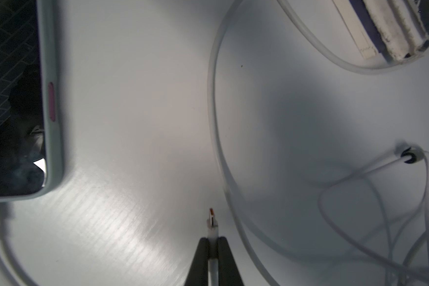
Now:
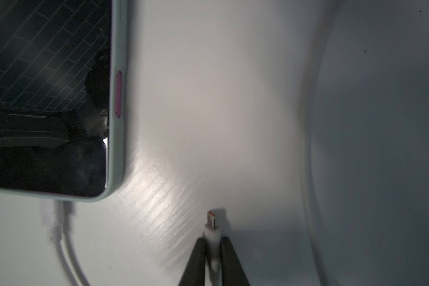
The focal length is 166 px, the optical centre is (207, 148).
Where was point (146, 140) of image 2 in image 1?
[83, 139]
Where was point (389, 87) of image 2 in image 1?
[258, 88]
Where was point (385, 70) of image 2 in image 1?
[254, 78]
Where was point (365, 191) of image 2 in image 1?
[255, 158]
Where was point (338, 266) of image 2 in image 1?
[246, 214]
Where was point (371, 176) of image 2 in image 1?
[257, 147]
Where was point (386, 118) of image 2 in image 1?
[260, 108]
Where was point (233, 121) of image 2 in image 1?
[156, 118]
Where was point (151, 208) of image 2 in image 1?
[93, 197]
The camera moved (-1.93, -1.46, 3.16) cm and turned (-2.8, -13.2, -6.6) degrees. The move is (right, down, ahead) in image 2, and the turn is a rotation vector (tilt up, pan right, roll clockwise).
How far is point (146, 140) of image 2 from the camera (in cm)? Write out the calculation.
Match in image 1: (83, 139)
Lens distortion: small
With the camera's turn undone = (83, 139) rotated by (2.8, 13.2, 6.6) degrees = (136, 122)
Shift in y = 122 - 140 = -18 px
Pixels from centre = 122 - 148 = -26 px
Depth = (focal length * move down - pixels from centre * move ahead) / shift = (166 * (-1.46) - (-26) * 3.16) / (-18) = (-242.36 - (-82.16)) / (-18) = -160.2 / (-18) = 8.9 cm
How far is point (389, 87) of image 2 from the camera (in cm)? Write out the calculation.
Match in image 1: (258, 88)
Lens distortion: small
With the camera's turn undone = (258, 88) rotated by (2.8, 13.2, 6.6) degrees = (314, 81)
Shift in x = 314 - 389 = -75 px
Pixels from centre = 314 - 207 = 107 px
Depth = (focal length * move right - pixels from centre * move ahead) / shift = (166 * (-1.93) - 107 * 3.16) / (-75) = (-320.38 - 338.12) / (-75) = -658.5 / (-75) = 8.8 cm
